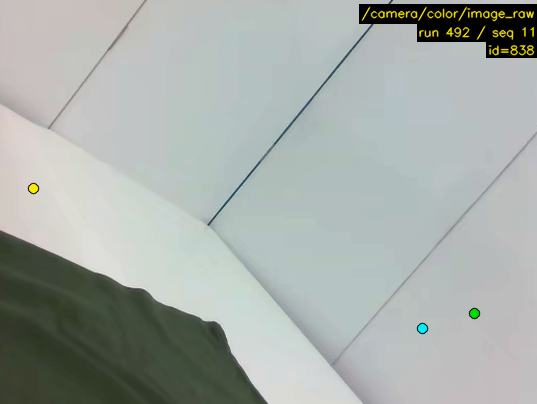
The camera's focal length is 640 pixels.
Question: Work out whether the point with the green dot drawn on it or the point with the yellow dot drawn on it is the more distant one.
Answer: point with the green dot drawn on it

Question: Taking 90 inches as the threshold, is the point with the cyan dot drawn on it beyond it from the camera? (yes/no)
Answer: No

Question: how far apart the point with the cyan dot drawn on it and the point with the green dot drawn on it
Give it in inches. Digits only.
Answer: 3.1

